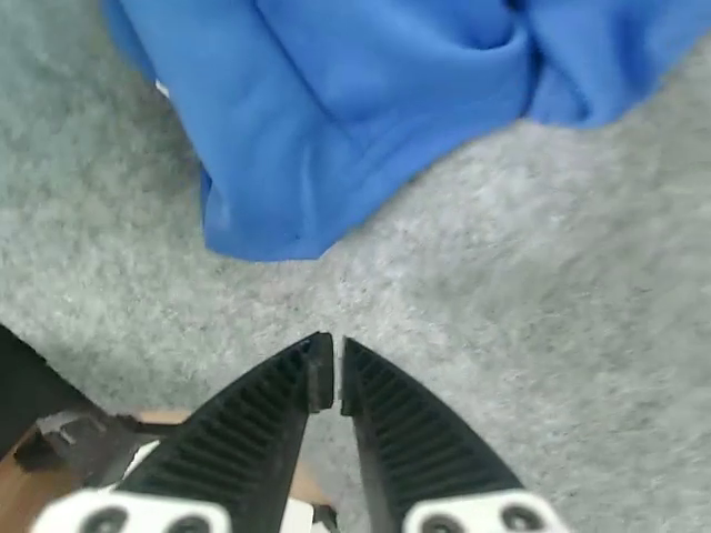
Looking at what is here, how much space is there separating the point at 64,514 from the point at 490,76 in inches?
5.56

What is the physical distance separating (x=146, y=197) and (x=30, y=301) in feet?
0.211

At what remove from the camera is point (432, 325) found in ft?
0.662

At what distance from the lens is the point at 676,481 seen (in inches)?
9.32

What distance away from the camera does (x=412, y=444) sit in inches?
3.63

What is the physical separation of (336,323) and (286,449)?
0.104 meters

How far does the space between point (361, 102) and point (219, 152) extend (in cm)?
4.7

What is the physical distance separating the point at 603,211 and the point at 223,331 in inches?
5.92

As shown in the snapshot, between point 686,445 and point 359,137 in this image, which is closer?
point 359,137

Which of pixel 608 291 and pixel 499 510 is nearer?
pixel 499 510

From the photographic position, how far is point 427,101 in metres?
0.154

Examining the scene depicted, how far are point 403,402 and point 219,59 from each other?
92 millimetres

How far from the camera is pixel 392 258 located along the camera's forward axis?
0.622 ft

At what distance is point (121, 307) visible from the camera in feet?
0.642

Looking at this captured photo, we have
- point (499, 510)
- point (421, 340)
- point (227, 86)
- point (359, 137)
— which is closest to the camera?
point (499, 510)

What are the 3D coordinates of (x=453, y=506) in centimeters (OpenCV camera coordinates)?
(1.5, 3.6, 7.4)

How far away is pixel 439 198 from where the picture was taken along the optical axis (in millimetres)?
180

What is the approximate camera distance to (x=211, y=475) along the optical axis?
0.083 m

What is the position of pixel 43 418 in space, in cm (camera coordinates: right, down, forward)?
(-13.1, 6.7, 21.6)

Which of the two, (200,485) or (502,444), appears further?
(502,444)

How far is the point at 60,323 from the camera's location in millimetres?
197

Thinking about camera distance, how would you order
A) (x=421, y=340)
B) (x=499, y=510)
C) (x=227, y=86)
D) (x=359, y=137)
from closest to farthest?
(x=499, y=510) < (x=227, y=86) < (x=359, y=137) < (x=421, y=340)

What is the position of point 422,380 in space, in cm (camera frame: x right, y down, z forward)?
(3.0, 5.0, 21.3)
